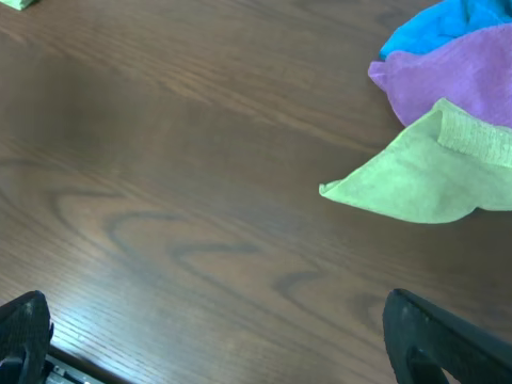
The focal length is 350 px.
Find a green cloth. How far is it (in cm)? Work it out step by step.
Position in the image: (460, 165)
Edges: (436, 222), (447, 100)
Apparent size = sqrt((447 - 436)^2 + (222 - 100)^2) = 122 px
Actual size: about 16.3 cm
Depth = focal length * actual size / apparent size = 350 * 16.3 / 122 = 46.8 cm
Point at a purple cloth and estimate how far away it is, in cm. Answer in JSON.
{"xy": [474, 73], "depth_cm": 46.4}
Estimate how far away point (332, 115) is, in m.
0.51
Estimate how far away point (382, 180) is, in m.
0.45
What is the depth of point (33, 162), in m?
0.50
